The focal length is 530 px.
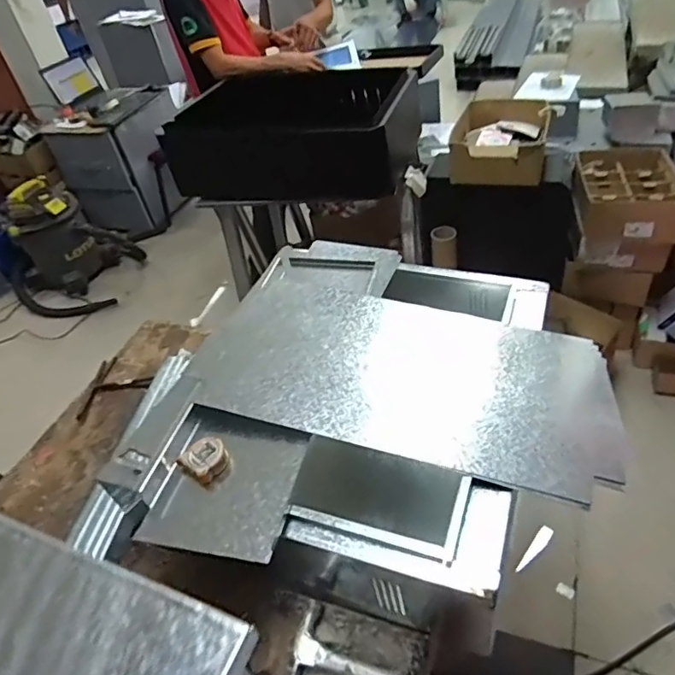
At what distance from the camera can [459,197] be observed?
5.577 feet

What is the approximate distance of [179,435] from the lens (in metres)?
0.864

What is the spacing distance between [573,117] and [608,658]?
178.8 centimetres

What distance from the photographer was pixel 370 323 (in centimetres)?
96.0

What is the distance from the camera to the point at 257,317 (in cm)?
99.3

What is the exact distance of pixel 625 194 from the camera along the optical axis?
1.625 m

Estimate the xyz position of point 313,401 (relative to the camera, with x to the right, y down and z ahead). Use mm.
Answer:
(-35, 97, 855)

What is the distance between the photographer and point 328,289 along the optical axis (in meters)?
1.047

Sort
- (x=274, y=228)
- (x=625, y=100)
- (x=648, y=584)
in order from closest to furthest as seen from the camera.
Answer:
(x=648, y=584), (x=625, y=100), (x=274, y=228)

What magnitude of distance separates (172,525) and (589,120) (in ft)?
6.619

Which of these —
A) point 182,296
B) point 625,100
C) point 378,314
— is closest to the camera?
point 378,314

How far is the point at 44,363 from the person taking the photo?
2.533m

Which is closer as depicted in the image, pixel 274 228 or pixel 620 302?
pixel 620 302

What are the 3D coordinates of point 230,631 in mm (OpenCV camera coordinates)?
(-48, 135, 267)

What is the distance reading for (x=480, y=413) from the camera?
80.9 cm

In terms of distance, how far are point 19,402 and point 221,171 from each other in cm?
140.9

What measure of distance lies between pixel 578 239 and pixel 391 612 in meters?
1.332

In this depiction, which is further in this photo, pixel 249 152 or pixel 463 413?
pixel 249 152

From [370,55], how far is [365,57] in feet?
0.081

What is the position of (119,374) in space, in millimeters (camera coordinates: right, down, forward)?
(-512, 81, 1326)

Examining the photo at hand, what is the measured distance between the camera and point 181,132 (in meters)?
1.576

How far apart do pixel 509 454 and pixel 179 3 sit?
1800mm

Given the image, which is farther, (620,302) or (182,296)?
(182,296)
